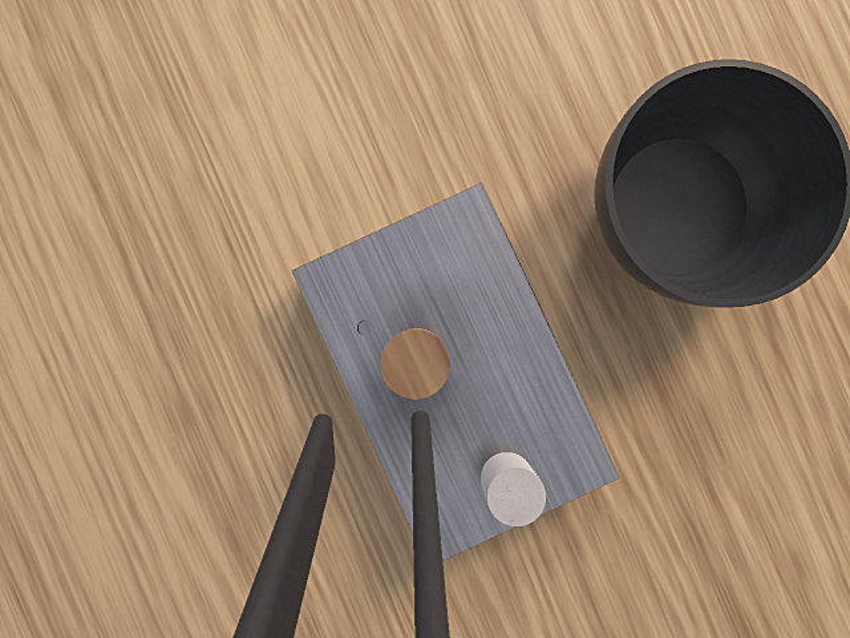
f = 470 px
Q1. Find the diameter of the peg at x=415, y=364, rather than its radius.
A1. around 23 mm

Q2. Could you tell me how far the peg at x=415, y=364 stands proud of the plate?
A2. around 33 mm

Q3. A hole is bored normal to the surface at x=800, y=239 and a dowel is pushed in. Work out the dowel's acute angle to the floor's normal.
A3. around 76°

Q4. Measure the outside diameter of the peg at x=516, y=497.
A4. around 21 mm

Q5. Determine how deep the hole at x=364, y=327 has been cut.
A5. around 4 mm

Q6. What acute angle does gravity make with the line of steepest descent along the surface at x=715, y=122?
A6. around 34°

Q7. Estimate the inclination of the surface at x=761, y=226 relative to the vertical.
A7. around 37°

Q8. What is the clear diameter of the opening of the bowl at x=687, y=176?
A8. around 84 mm

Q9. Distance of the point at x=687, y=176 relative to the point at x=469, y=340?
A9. around 120 mm

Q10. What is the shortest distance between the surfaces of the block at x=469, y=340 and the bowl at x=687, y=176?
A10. around 33 mm

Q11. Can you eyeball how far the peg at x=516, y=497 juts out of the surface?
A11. around 20 mm

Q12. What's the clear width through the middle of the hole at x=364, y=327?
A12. around 6 mm

